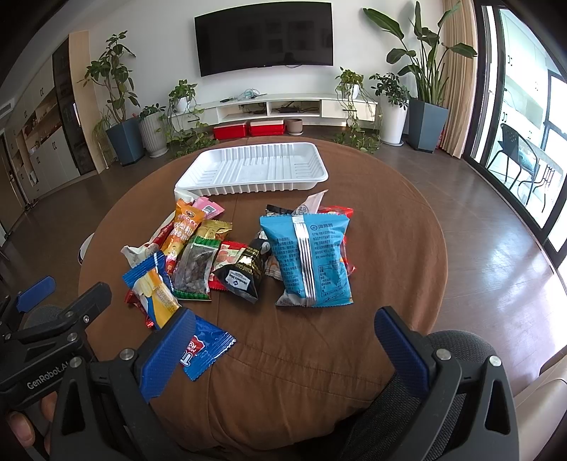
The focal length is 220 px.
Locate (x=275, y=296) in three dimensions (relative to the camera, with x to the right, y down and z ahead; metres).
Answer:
(-0.010, 0.050, 0.214)

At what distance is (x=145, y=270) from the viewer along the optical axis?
201 mm

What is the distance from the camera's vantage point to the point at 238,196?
34.2 cm

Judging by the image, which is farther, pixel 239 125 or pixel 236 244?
pixel 239 125

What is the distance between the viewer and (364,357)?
0.535ft

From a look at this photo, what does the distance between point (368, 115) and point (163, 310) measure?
2.074m

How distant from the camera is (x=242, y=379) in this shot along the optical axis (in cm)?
15.6

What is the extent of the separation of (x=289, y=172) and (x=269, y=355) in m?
0.333

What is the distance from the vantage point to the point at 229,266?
211mm

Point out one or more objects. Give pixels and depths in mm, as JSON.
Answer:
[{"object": "snack packets", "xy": [227, 255], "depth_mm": 236}, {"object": "empty white tray", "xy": [255, 170], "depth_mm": 417}, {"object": "brown desk", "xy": [390, 248], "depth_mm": 251}]

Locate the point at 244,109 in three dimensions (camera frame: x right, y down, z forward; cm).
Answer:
(-40.2, -135.2, 182.4)

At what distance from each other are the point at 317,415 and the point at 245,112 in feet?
7.443

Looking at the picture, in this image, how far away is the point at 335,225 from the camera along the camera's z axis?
18.6 centimetres

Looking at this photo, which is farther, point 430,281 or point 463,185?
point 463,185

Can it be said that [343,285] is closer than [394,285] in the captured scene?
Yes

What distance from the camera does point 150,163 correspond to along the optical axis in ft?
5.634

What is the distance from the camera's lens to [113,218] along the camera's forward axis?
13.52 inches

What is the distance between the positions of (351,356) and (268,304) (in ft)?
0.306
